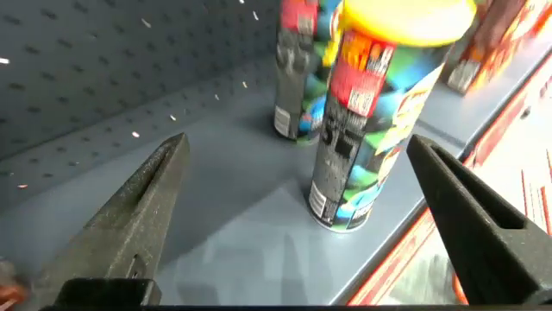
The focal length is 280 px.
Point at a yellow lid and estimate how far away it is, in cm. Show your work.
Location: (415, 22)
Edge pixels: (340, 23), (471, 23)
Span in pixels = 471 - 340 = 131 px
Physical span ~ 6.9 cm
Depth = focal length * physical span / span in pixels = 280 * 6.9 / 131 = 14.7 cm
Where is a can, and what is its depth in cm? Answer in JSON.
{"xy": [385, 70], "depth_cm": 16.1}
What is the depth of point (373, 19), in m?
0.15
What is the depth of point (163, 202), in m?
0.10
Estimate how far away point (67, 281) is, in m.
0.06
